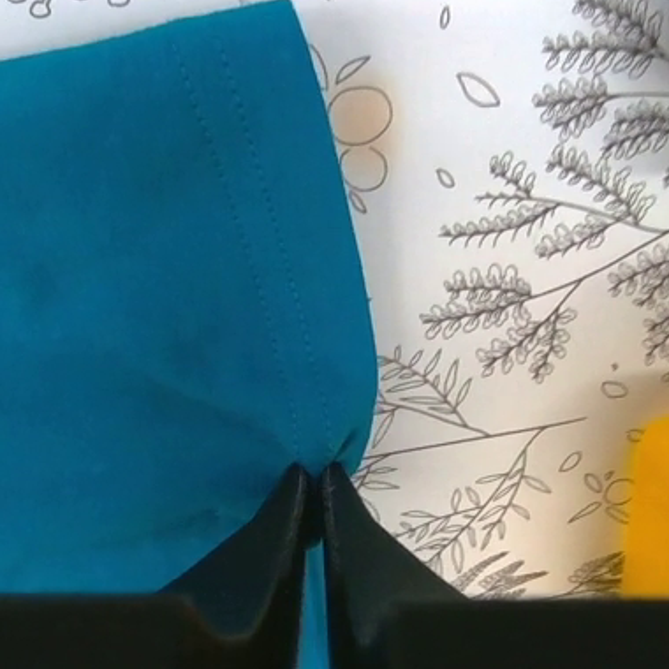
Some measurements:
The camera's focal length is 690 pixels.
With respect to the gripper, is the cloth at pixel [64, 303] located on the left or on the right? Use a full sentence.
The side of the gripper that the cloth at pixel [64, 303] is on is the left.

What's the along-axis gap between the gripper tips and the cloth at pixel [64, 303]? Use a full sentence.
The remaining forward travel before the fingers are even with the cloth at pixel [64, 303] is 2.1 cm.

